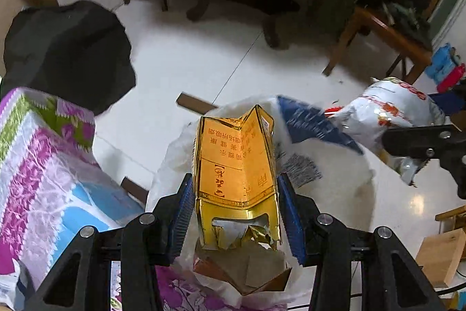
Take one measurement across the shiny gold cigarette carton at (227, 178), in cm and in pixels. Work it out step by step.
Actual size ≈ 4.1 cm
Opposite edges: (193, 180), (275, 176)
Size in the image = √((275 − 193)² + (180 − 176)²) = 82 px
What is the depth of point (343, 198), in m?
0.243
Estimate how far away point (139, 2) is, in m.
1.260
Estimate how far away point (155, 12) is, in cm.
118.3
